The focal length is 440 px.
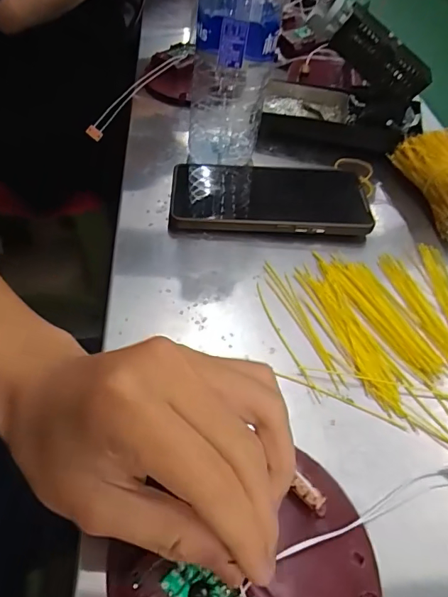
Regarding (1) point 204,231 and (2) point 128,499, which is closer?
(2) point 128,499

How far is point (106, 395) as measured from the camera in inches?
5.87

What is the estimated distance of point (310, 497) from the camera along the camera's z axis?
221mm

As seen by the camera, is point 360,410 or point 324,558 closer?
point 324,558

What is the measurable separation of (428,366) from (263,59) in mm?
244

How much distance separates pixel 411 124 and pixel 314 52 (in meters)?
0.145

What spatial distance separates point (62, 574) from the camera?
0.442 meters

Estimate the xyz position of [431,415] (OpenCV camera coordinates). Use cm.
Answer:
(12.0, 6.8, 27.7)

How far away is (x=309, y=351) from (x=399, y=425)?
6.4 centimetres

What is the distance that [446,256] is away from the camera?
365mm

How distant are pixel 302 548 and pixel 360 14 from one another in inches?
15.68

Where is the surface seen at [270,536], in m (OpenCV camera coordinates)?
(0.016, 0.089, 0.171)

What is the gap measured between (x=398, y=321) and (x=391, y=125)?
19.9 cm

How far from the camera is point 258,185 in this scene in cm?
52.4

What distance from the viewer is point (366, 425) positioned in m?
0.266

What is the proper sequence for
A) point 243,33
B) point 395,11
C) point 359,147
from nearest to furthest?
point 243,33 → point 359,147 → point 395,11

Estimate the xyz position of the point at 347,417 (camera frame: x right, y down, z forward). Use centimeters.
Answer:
(7.0, 6.8, 26.8)

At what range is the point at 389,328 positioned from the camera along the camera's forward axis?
1.017 feet

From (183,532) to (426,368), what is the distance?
0.194 metres

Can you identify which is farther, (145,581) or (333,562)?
(333,562)

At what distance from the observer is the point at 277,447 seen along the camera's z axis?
0.619 feet

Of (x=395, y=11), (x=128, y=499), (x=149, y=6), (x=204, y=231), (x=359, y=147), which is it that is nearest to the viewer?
(x=128, y=499)

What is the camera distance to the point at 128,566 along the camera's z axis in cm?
19.2
